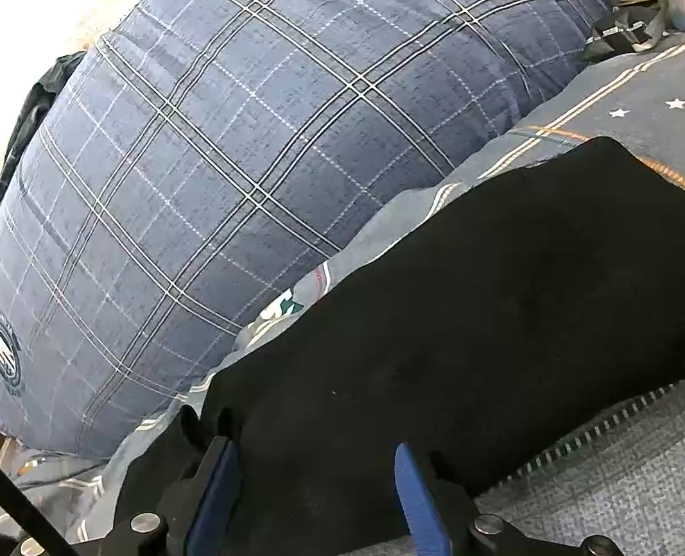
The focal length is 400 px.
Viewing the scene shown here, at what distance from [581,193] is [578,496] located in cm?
11.4

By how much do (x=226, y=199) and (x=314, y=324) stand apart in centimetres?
24.3

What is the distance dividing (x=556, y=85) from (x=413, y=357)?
0.379m

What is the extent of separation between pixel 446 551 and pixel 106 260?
51.5 cm

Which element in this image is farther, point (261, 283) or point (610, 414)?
point (261, 283)

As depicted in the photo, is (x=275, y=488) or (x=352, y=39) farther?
(x=352, y=39)

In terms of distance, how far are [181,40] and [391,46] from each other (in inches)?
9.34

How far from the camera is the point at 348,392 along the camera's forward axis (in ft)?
0.584

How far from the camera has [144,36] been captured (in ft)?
1.250

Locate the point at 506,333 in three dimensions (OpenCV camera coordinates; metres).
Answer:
(0.061, 0.019, 0.137)

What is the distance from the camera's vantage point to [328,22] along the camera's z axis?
35.3 centimetres

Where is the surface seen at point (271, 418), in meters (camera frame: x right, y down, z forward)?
(-0.039, 0.078, 0.208)

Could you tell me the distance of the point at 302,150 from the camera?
389 mm

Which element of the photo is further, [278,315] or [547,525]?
[278,315]

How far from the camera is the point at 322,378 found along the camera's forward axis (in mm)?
197

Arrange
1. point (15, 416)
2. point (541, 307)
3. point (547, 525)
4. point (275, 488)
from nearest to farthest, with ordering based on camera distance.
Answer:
point (547, 525) < point (541, 307) < point (275, 488) < point (15, 416)

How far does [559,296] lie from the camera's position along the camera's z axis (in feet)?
0.417

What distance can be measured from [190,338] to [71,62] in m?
0.520

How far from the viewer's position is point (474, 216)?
17.8 cm

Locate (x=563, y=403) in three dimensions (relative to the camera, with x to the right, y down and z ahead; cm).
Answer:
(7.3, 3.8, 11.0)

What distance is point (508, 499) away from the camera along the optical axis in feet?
0.374

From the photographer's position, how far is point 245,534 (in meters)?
0.171

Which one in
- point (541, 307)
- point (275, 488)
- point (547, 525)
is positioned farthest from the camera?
point (275, 488)
